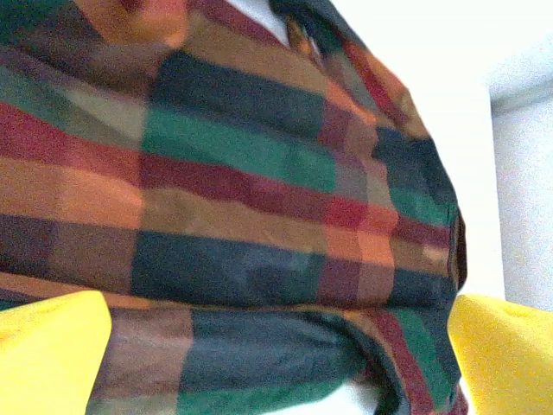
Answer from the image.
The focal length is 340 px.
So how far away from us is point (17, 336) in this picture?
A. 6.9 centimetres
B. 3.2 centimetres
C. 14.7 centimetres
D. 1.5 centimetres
A. 6.9 centimetres
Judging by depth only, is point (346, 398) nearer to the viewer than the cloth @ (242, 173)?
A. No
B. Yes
A. No
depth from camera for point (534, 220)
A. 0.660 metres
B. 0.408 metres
A. 0.660 metres
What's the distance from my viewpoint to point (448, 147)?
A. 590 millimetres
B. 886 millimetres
A. 590 millimetres
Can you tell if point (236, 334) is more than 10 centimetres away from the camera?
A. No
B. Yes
B. Yes
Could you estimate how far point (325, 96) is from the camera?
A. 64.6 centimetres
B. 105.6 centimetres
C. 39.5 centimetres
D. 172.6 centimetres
C. 39.5 centimetres
